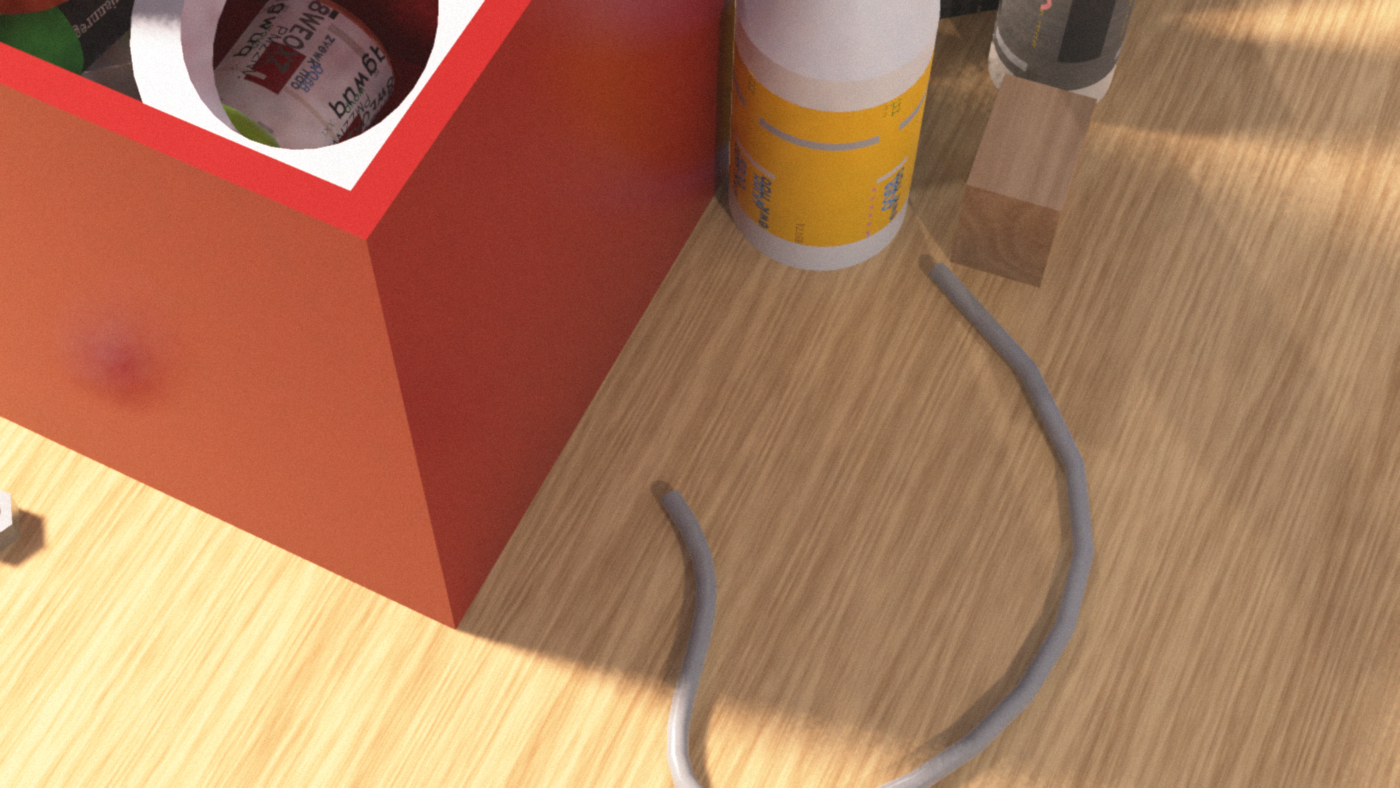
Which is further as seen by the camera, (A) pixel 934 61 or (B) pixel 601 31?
(A) pixel 934 61

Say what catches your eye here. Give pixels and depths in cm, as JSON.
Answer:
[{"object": "block", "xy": [1021, 180], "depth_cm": 68.5}]

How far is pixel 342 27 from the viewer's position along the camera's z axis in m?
0.706

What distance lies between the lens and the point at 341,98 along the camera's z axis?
703 millimetres

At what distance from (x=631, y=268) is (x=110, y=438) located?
0.175 metres

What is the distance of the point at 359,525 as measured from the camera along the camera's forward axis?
0.615 m

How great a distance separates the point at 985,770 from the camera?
63.2cm

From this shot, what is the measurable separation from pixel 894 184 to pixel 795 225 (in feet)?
0.119

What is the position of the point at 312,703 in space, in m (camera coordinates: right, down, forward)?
(-0.120, 0.096, 0.640)

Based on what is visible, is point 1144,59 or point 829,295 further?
point 1144,59

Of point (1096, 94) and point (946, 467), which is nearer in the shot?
point (946, 467)

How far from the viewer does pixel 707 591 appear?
65.3 centimetres

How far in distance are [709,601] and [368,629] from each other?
4.27 inches

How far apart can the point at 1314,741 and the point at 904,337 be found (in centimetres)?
18.9

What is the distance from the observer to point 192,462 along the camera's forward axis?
638mm

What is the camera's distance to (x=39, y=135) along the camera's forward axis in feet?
1.627

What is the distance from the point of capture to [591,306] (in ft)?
2.130

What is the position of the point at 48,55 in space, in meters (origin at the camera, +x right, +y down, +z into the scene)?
(-0.215, -0.112, 0.680)
